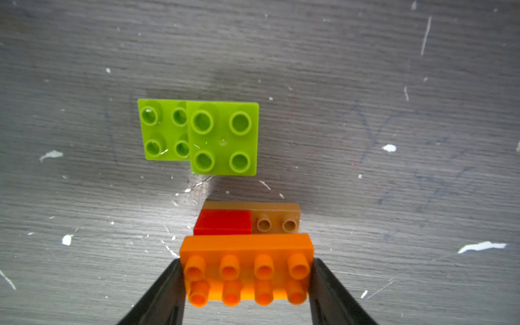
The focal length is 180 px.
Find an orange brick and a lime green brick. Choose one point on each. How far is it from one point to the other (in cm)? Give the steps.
Orange brick: pixel (235, 267), depth ≈ 7.9 cm
Lime green brick: pixel (223, 123), depth ≈ 7.7 cm
Difference in the image plane ≈ 5.8 cm
Depth difference = 7.9 - 7.7 = 0.2 cm
Distance = sqrt(difference in the image plane^2 + depth difference^2) = sqrt(5.8^2 + 0.2^2) = 5.8 cm
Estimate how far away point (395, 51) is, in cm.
9.3
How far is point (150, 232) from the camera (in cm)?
12.9
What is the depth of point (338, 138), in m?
0.107
